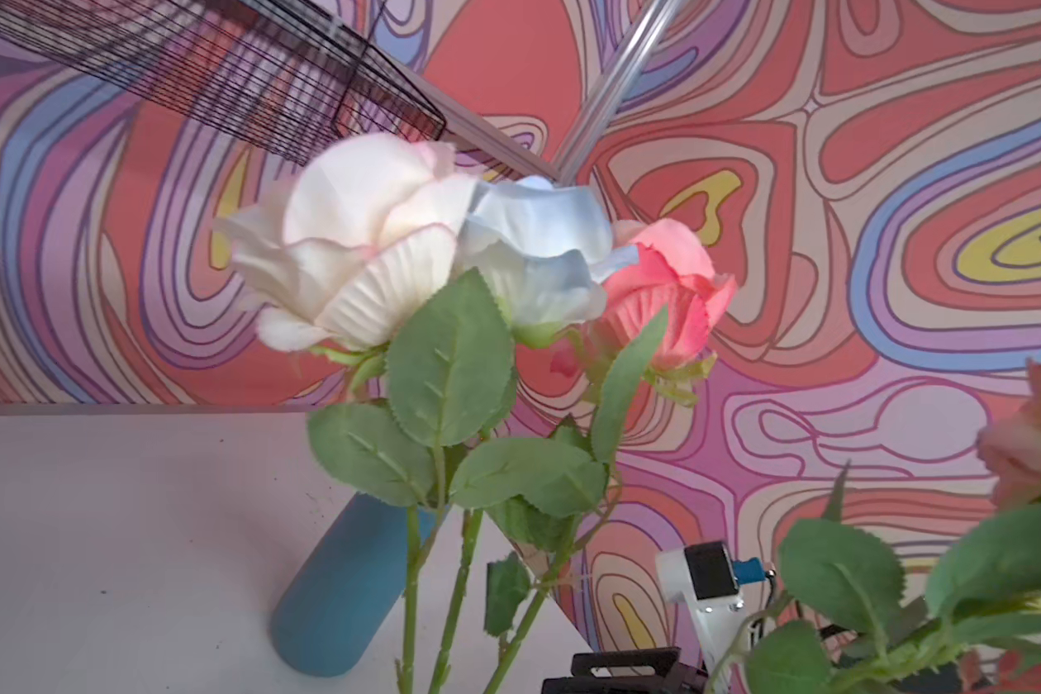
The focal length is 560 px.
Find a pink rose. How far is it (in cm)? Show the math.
Position in the image: (668, 282)
Opposite edges: (635, 337), (690, 231)
Size in the image = √((690 - 635)² + (337 - 231)²) = 119 px
True size ≈ 4.8 cm
Depth = focal length · true size / size in the image = 560 · 4.8 / 119 = 22.6 cm
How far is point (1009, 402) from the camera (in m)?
0.56
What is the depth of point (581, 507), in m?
0.23
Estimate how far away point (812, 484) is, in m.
0.67
